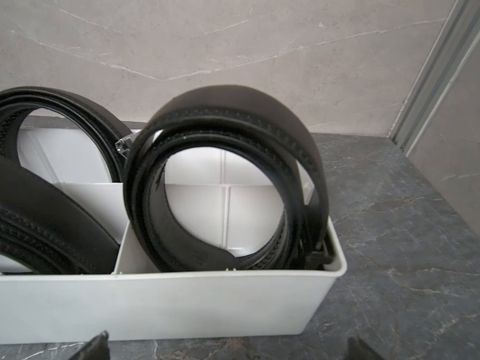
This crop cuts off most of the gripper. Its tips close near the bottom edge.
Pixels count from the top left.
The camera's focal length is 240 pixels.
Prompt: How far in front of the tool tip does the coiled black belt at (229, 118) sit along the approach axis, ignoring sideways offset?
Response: roughly 0.052 m

